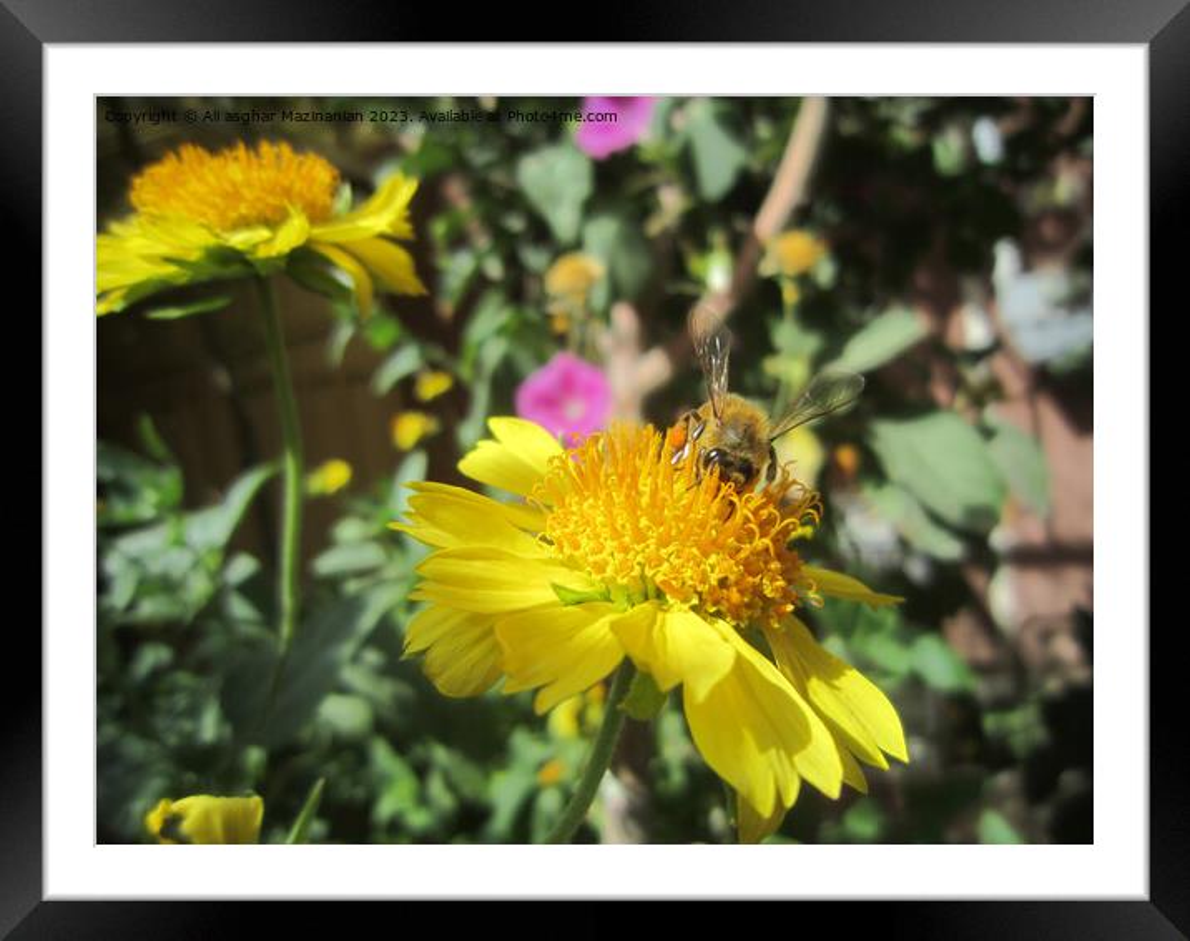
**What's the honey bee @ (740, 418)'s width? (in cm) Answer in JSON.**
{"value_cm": 1.3}

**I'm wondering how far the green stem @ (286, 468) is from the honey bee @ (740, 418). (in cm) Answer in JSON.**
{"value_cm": 3.6}

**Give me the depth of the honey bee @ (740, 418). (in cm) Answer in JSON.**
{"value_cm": 10.2}

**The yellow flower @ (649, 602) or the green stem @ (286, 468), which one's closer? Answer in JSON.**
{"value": "yellow flower"}

